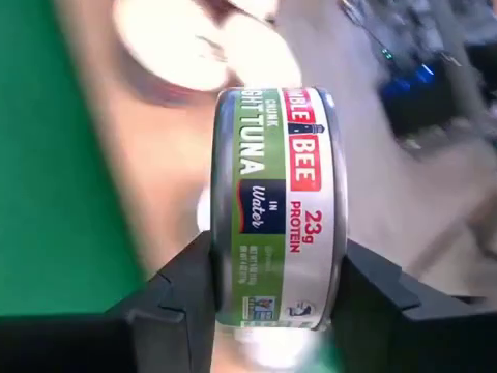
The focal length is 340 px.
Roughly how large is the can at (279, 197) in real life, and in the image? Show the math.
True size: about 6.8 cm
Edge pixels: (279, 89), (279, 326)
Size in pixels = 326 - 89 = 237 px
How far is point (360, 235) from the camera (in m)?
2.008
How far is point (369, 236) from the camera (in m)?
2.062
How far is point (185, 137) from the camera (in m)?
0.282
